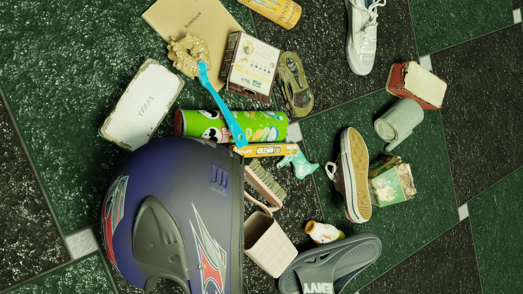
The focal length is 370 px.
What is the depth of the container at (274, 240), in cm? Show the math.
Edges: (244, 222), (290, 263)
Physical span across the view ~ 13.5 cm
Apparent span = sqrt((290 - 244)**2 + (263 - 222)**2) = 62 px
Depth = focal length * physical span / apparent span = 370 * 13.5 / 62 = 80.6 cm
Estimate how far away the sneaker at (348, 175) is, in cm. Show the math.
Edges: (348, 127), (354, 222)
Physical span across the view ~ 23.5 cm
Apparent span = sqrt((354 - 348)**2 + (222 - 127)**2) = 95 px
Depth = focal length * physical span / apparent span = 370 * 23.5 / 95 = 91.5 cm
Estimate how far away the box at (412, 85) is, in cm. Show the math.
Edges: (389, 70), (444, 96)
Physical span across the view ~ 16.5 cm
Apparent span = sqrt((444 - 389)**2 + (96 - 70)**2) = 61 px
Depth = focal length * physical span / apparent span = 370 * 16.5 / 61 = 100.1 cm
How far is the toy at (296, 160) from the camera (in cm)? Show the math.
Edges: (284, 155), (307, 175)
Physical span across the view ~ 7.0 cm
Apparent span = sqrt((307 - 284)**2 + (175 - 155)**2) = 30 px
Depth = focal length * physical span / apparent span = 370 * 7.0 / 30 = 86.3 cm
